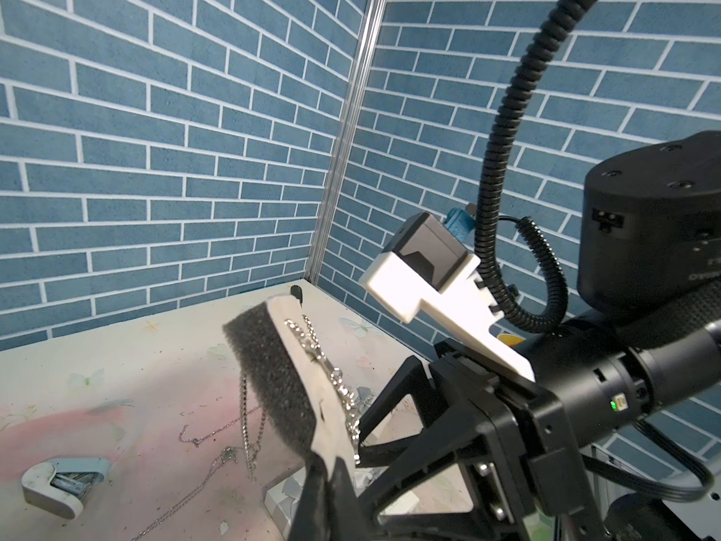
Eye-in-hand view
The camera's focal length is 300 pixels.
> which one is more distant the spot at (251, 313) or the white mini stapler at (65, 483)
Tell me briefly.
Looks like the white mini stapler at (65, 483).
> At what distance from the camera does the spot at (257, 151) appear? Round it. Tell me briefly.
64 cm.
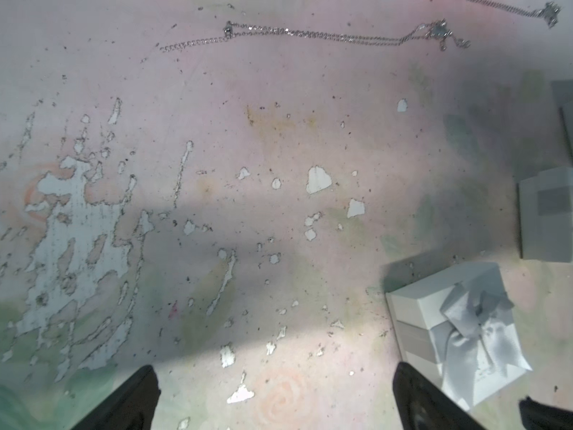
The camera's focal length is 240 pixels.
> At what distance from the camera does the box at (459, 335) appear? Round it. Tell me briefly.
15 cm.
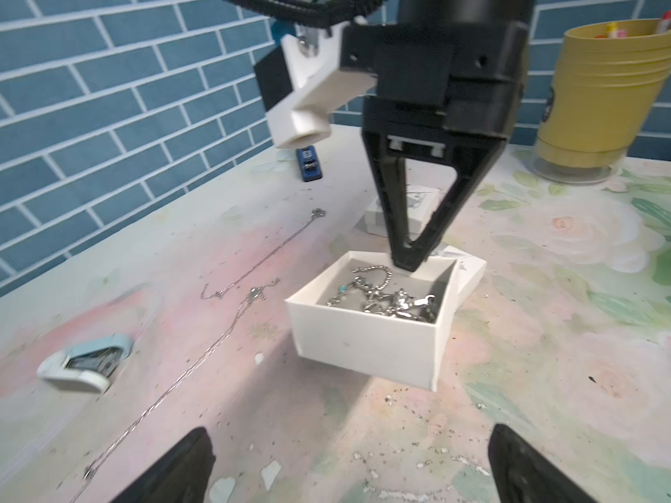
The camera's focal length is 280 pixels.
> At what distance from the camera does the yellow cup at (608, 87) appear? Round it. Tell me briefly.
32 cm.
